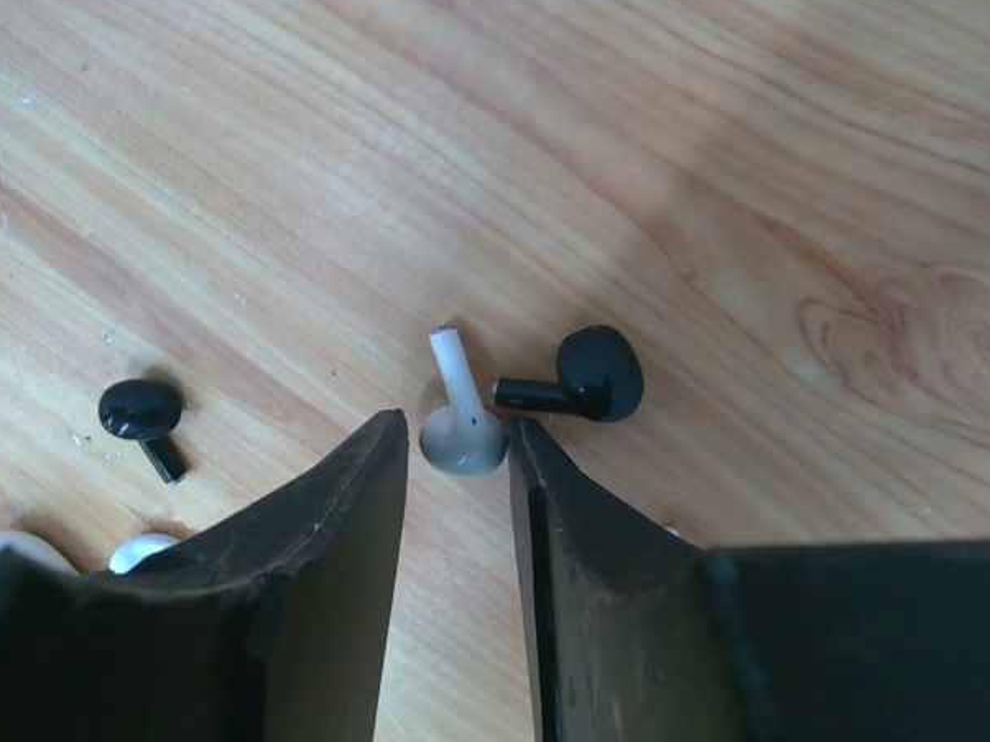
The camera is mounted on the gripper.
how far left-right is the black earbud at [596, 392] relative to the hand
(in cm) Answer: Centering the tool tip on the black earbud at [596, 392] calls for a sideways translation of 2.6 centimeters right.
